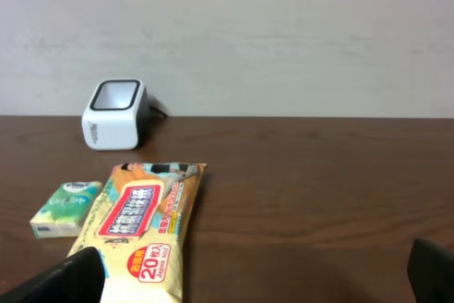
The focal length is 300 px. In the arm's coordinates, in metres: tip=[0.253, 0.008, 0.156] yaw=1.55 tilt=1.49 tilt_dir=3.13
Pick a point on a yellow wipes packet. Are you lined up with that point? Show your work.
Yellow wipes packet: at (135, 227)
Spot straight below the gripper: below the picture
Gap right in the picture ≈ -0.113 m
Gap up in the picture ≈ 0.151 m
Picture right, in the arm's axes = (cos(yaw), sin(yaw)) = (cos(1.55), sin(1.55)) = (0.021, 1.000)
Picture up, in the arm's axes = (-sin(yaw), cos(yaw)) = (-1.000, 0.021)
Move = gap right × picture right + gap up × picture up = -0.113 × (0.021, 1.000) + 0.151 × (-1.000, 0.021) = (-0.153, -0.110) m
New position = tip + move = (0.253, 0.008) + (-0.153, -0.110) = (0.100, -0.102) m
Length of the move = √((-0.153)² + (-0.110)²) = 0.188 m
Lined up (within 0.02 m)? 0.188 ≥ 0.02, so no
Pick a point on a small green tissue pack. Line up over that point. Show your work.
Small green tissue pack: at (56, 222)
Spot straight below the gripper: below the picture
Gap right in the picture ≈ -0.208 m
Gap up in the picture ≈ 0.174 m
Picture right, in the arm's axes = (cos(yaw), sin(yaw)) = (cos(1.55), sin(1.55)) = (0.021, 1.000)
Picture up, in the arm's axes = (-sin(yaw), cos(yaw)) = (-1.000, 0.021)
Move = gap right × picture right + gap up × picture up = -0.208 × (0.021, 1.000) + 0.174 × (-1.000, 0.021) = (-0.178, -0.204) m
New position = tip + move = (0.253, 0.008) + (-0.178, -0.204) = (0.075, -0.196) m
Length of the move = √((-0.178)² + (-0.204)²) = 0.271 m
Already lined up (within 0.02 m)? 0.271 ≥ 0.02, so no
